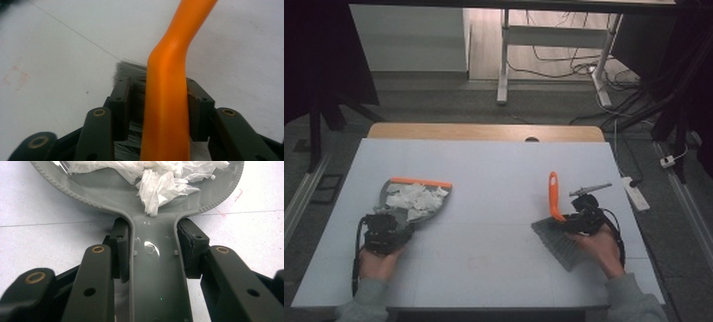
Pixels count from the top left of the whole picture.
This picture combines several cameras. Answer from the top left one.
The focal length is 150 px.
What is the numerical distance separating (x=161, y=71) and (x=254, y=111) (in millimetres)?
75

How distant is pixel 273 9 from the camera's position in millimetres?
119

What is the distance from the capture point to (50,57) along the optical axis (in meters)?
0.192

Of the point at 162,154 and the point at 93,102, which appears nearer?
the point at 162,154

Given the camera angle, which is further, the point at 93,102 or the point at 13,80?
the point at 13,80

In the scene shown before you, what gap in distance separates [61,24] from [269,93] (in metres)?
0.246

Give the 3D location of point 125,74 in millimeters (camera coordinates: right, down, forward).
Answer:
(-16, -5, 142)

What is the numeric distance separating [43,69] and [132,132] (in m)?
0.156

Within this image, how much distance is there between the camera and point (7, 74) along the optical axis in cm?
21.0

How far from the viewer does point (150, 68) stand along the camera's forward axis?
91 mm

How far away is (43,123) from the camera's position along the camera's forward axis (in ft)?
0.528

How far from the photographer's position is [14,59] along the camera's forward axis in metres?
0.216

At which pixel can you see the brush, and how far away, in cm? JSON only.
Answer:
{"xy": [167, 101], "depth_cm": 7.9}

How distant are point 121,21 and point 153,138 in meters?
0.141

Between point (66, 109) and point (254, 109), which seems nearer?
point (254, 109)

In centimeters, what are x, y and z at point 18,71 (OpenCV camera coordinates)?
(-17.4, -1.2, 20.3)

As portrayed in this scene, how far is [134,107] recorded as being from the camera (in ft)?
0.367

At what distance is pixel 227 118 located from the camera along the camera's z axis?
0.211 ft
